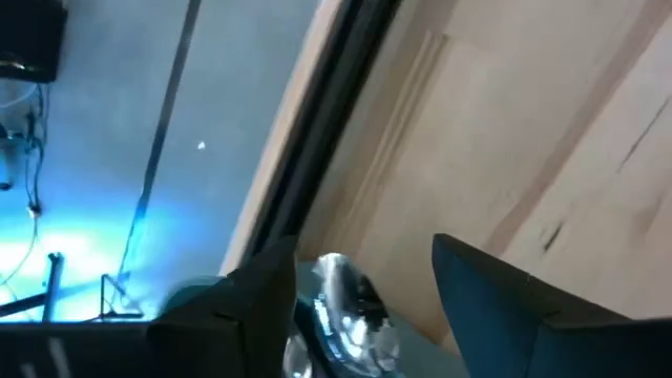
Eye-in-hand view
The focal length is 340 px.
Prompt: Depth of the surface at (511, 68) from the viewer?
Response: The surface at (511, 68) lies at roughly 0.14 meters from the camera.

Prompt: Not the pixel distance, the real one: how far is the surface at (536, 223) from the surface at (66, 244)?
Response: Measured point to point, the surface at (536, 223) and the surface at (66, 244) are 2.78 meters apart.

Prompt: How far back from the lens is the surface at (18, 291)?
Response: The depth of the surface at (18, 291) is 2.62 meters.

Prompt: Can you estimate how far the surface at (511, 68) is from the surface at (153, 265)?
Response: The Euclidean distance from the surface at (153, 265) to the surface at (511, 68) measures 1.96 meters.

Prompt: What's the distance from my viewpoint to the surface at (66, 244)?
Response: The surface at (66, 244) sits 2.19 meters from the camera.

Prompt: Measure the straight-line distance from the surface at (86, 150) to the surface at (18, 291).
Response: distance from the surface at (86, 150) to the surface at (18, 291) is roughly 1.57 meters

